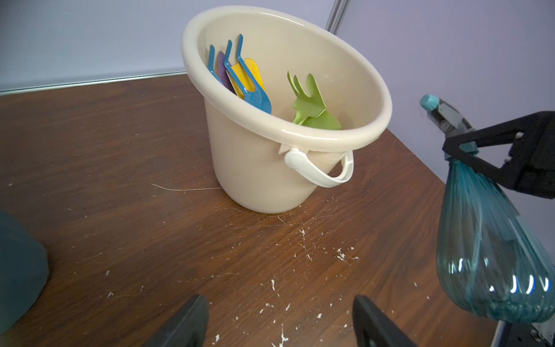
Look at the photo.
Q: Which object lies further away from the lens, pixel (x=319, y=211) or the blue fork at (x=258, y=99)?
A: Pixel (x=319, y=211)
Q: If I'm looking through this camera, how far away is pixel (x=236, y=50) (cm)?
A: 24.3 cm
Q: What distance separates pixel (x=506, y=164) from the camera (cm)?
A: 19.0 cm
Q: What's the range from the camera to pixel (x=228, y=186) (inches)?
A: 10.7 in
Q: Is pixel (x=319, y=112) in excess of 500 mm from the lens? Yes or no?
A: No
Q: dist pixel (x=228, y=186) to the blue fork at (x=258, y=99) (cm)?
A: 11.7 cm
